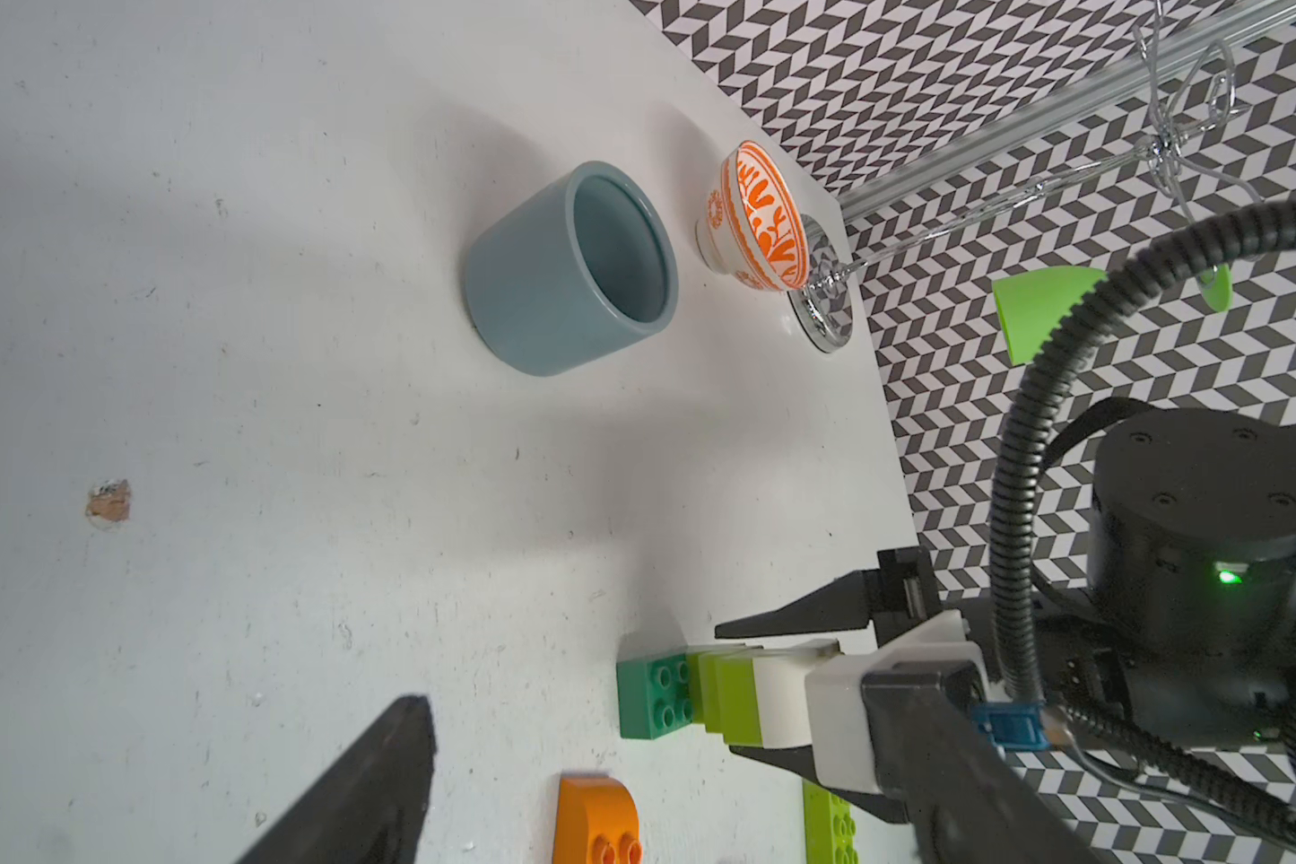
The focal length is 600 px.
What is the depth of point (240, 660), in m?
0.181
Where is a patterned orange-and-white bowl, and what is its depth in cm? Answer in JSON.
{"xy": [750, 238], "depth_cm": 43.8}
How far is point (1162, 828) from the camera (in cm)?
63.5
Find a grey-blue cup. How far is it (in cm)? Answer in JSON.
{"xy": [570, 267], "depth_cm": 24.5}
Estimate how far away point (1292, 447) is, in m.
0.181
